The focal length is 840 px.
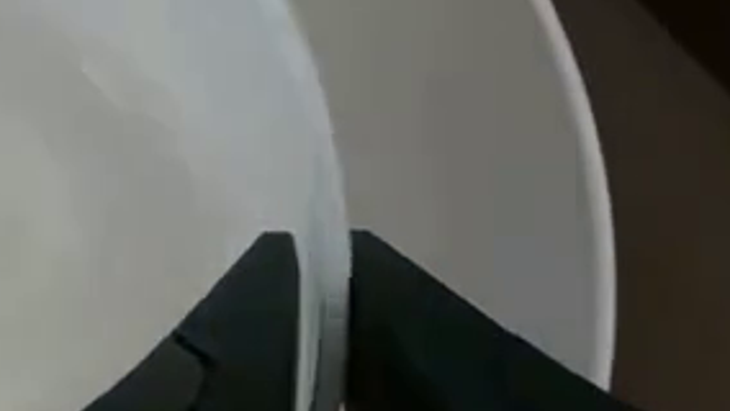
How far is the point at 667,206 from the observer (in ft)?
0.54

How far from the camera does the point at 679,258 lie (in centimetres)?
16.5

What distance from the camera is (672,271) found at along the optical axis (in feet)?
0.54

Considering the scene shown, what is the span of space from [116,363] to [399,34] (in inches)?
3.20

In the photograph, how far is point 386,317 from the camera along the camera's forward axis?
0.08m

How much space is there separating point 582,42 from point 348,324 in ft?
0.31

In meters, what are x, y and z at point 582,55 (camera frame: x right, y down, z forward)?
(0.041, -0.029, 0.167)

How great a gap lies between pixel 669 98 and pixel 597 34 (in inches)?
0.69

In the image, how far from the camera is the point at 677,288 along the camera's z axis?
0.542ft

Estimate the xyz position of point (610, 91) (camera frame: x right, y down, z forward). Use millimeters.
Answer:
(45, -22, 166)

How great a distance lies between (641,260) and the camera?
0.543 ft

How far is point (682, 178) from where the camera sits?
0.17 metres

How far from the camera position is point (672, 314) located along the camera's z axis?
0.542ft

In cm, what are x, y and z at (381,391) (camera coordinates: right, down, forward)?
(0.1, 1.8, 8.4)

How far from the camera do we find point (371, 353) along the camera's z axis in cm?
8.7
